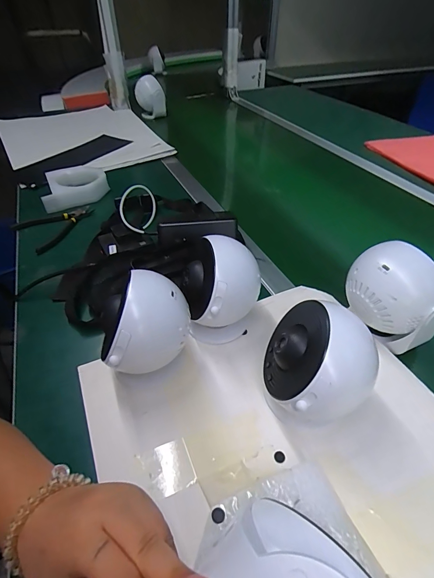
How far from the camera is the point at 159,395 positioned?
364 millimetres

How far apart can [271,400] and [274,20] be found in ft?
7.069

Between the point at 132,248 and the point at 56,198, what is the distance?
28.7cm

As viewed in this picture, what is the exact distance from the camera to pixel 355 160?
91.1cm

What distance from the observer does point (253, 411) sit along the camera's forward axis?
1.146ft

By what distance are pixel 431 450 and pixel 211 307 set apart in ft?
0.828

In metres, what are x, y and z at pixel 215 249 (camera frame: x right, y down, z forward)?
(-0.001, -0.043, 0.357)

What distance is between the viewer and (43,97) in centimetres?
140.7

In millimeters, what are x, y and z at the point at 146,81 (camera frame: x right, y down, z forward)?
(-241, -713, 1117)

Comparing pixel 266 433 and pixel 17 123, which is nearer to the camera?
pixel 266 433

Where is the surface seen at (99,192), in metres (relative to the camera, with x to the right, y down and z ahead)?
(-0.254, -0.208, 0.702)

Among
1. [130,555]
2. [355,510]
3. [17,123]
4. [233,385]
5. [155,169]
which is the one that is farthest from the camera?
[17,123]

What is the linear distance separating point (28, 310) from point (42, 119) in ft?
3.153

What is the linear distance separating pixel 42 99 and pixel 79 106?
0.826 ft

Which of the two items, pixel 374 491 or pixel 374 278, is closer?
pixel 374 491

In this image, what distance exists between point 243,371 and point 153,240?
0.260 metres

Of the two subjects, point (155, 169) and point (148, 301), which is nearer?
point (148, 301)

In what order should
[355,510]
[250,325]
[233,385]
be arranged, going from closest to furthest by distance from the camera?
[355,510] → [233,385] → [250,325]

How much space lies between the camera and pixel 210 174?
1410mm

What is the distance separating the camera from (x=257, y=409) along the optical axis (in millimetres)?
350

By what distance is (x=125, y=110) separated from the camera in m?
1.202

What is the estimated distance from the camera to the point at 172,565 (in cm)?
16.9

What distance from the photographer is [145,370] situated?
0.338 meters
